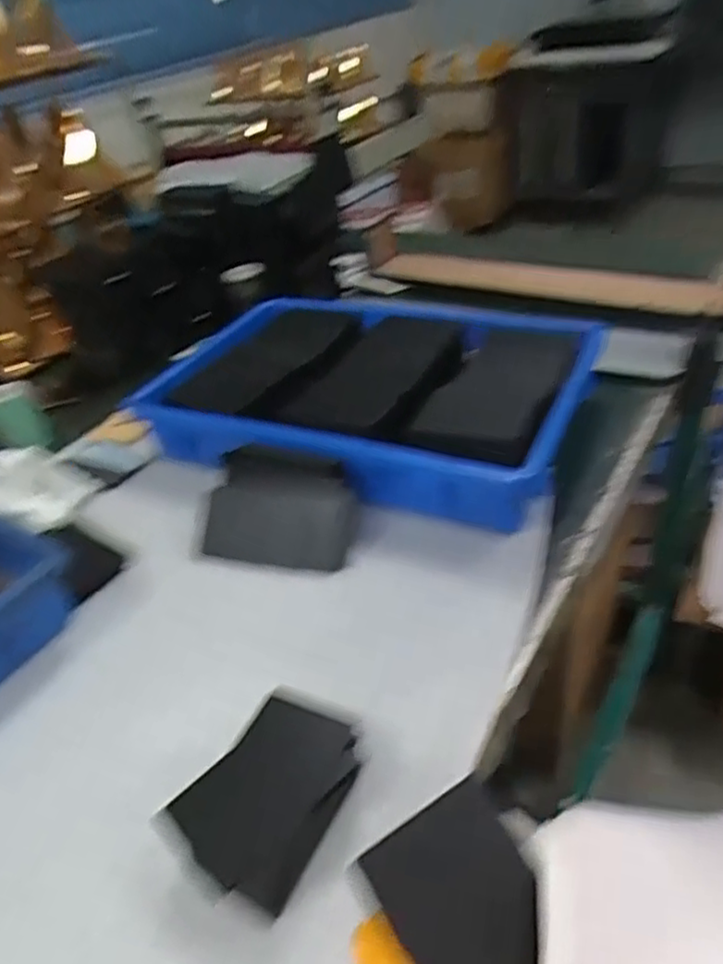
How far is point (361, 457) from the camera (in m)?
0.579
